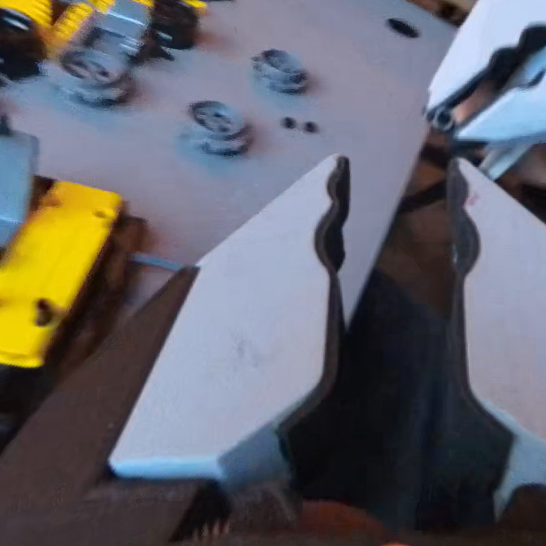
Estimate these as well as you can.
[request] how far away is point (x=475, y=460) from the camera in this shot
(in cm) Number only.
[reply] 7.3
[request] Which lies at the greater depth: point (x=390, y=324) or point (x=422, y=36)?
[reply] point (x=422, y=36)
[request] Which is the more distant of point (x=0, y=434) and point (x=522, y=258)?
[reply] point (x=0, y=434)
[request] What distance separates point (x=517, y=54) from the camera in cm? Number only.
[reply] 17.3
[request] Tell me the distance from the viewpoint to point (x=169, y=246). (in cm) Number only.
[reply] 25.8
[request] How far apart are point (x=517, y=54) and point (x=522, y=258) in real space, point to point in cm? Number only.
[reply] 12.5
